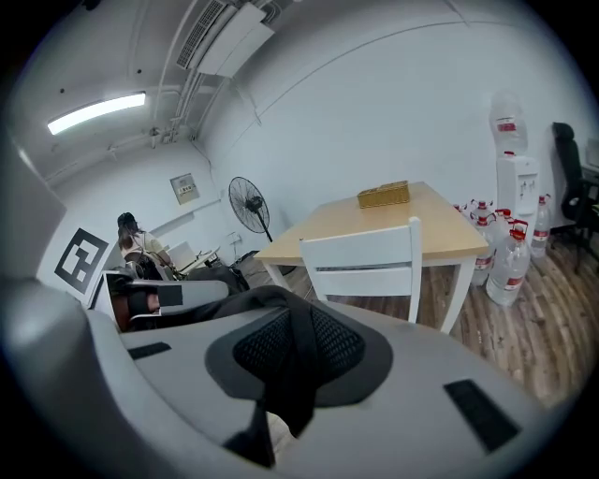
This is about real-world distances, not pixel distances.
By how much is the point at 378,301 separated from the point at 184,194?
3598mm

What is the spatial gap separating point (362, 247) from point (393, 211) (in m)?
0.43

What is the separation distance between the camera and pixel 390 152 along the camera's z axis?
106.6 centimetres

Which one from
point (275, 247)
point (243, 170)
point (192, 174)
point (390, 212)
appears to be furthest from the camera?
point (192, 174)

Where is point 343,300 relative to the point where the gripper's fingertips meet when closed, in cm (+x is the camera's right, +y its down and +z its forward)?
(39.0, 55.0, 109.5)

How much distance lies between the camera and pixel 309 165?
1567mm

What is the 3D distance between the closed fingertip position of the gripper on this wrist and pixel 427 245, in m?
0.45

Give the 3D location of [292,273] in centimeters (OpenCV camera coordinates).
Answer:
(-13.3, 54.9, 196.3)

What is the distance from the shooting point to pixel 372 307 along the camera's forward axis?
3.324ft

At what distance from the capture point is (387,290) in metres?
0.40

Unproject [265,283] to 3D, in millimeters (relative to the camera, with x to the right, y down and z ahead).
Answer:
(-538, 711, 1998)

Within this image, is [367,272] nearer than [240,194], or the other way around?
[367,272]

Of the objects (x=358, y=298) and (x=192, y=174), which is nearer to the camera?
(x=358, y=298)

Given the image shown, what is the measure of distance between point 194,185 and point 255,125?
188.8cm

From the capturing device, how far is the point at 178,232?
233.2 cm

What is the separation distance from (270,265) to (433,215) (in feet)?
2.85

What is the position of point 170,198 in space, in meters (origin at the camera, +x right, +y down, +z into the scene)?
(-2.589, -0.711, 2.177)

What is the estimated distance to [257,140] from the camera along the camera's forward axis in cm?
177.1

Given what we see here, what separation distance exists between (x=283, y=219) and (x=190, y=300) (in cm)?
212.1

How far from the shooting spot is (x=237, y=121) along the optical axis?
70.05 inches

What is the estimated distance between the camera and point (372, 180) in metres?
1.27

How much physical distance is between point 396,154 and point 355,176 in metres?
0.45

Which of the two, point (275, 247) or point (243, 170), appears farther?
point (243, 170)

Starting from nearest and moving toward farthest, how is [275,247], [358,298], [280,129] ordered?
[275,247], [358,298], [280,129]

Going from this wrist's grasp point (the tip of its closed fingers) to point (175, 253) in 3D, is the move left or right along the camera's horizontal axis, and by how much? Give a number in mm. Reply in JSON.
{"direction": "left", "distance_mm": 1416}

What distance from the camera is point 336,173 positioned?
144.7 centimetres

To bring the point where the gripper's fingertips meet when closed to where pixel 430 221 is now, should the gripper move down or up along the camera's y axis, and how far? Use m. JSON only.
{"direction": "up", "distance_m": 0.105}
